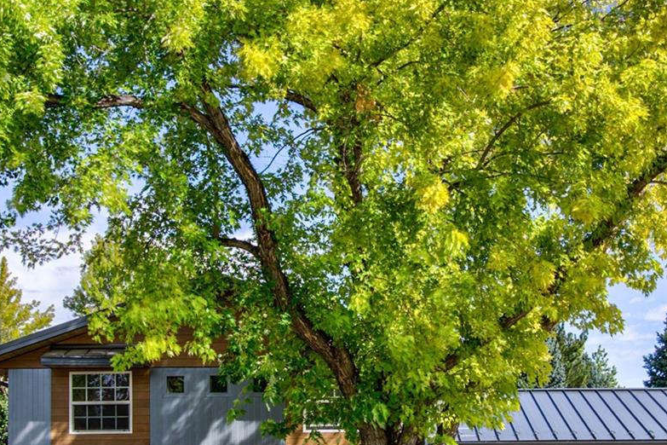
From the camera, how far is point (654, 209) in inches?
659

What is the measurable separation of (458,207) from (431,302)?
1569mm

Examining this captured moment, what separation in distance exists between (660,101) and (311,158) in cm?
457

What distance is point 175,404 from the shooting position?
2289 cm

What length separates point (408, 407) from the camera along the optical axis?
14.2 meters

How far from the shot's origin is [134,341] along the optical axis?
70.9ft

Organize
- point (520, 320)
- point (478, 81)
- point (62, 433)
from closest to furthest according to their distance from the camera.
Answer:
point (478, 81)
point (520, 320)
point (62, 433)

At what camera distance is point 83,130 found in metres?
13.9

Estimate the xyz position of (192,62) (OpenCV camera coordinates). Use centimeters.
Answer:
(-169, -191, 1313)

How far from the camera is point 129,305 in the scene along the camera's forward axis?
1377 cm

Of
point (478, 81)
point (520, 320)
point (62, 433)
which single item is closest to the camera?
point (478, 81)

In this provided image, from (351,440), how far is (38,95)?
6423 millimetres

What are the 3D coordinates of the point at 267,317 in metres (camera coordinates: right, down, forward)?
(-0.88, 1.28, 14.61)

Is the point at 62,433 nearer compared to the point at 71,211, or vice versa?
the point at 71,211

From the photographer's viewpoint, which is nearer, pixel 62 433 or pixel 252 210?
pixel 252 210

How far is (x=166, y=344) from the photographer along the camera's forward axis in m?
13.7

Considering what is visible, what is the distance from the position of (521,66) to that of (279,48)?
290 centimetres

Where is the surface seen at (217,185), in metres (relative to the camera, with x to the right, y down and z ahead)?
(-1.63, -0.52, 15.39)

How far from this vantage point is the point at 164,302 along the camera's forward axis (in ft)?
43.4

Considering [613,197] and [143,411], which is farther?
[143,411]

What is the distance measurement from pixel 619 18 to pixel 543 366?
5375mm

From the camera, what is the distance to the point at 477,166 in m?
14.2

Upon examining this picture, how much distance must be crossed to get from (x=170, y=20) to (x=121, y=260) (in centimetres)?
423
